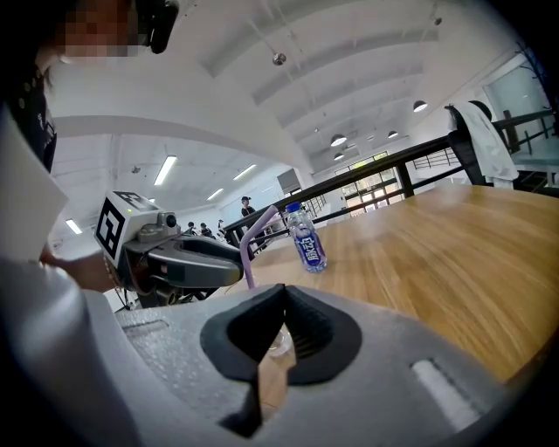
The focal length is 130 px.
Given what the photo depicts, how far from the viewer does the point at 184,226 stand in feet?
16.593

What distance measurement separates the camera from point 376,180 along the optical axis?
5874 mm

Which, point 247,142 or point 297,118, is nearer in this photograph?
point 247,142

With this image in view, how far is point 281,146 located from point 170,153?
321.0cm

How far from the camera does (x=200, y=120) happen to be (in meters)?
1.256

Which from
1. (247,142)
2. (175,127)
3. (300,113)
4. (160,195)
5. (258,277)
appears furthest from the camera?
(160,195)

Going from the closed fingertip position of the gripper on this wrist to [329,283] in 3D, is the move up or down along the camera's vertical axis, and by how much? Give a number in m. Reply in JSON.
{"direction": "down", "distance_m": 0.103}

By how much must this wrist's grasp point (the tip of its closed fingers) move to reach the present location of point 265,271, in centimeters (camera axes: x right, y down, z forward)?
(-5.7, 15.9, 41.9)

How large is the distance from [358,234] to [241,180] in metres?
6.317

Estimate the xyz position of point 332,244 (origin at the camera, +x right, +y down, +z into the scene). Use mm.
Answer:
(204, 99, 504)

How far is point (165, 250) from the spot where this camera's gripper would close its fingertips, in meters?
0.121

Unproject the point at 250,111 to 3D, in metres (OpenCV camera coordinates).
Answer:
(-0.699, -2.454, 2.445)

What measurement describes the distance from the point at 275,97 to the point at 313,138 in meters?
3.032

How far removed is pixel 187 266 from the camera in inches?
4.33

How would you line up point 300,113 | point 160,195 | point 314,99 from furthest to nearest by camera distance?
point 160,195, point 300,113, point 314,99

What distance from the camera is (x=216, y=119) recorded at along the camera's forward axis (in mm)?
1498

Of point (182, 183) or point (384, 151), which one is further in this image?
point (384, 151)

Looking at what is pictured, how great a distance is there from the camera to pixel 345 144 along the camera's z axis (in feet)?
18.696

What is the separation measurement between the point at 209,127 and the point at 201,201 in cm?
555.8

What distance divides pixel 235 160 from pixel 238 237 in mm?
4558

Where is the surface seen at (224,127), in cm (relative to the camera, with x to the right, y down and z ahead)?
(-83.6, -138.4, 163.9)

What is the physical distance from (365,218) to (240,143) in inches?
84.72

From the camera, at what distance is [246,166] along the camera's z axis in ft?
18.148

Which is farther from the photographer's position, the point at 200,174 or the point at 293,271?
the point at 200,174

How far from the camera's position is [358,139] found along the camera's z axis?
5.338 metres

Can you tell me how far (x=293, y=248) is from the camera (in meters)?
0.660

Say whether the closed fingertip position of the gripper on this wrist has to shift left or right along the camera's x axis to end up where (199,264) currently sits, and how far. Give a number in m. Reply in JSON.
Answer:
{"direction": "left", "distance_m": 0.075}
